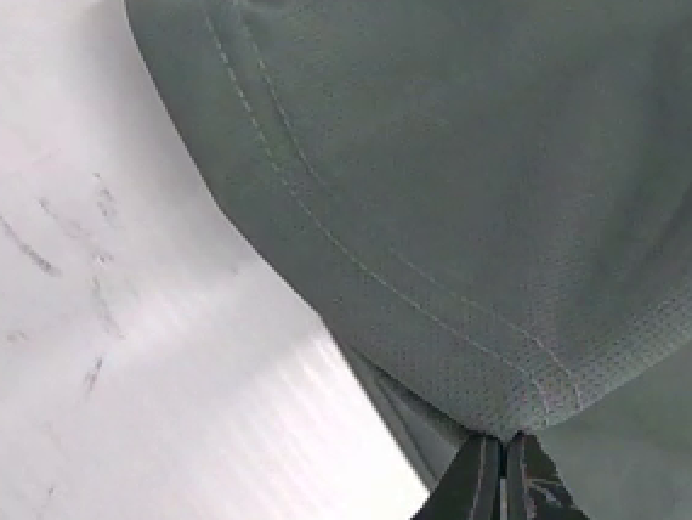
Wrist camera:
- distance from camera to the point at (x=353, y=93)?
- 22.9 cm.
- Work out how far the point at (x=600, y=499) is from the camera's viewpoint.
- 24.8 cm.
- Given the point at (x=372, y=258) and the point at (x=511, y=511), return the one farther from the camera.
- The point at (x=372, y=258).
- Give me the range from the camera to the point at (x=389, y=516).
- 24.4 cm.
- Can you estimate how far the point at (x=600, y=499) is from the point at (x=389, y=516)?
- 5.8 cm.
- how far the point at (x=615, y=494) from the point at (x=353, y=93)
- 12.5 cm.
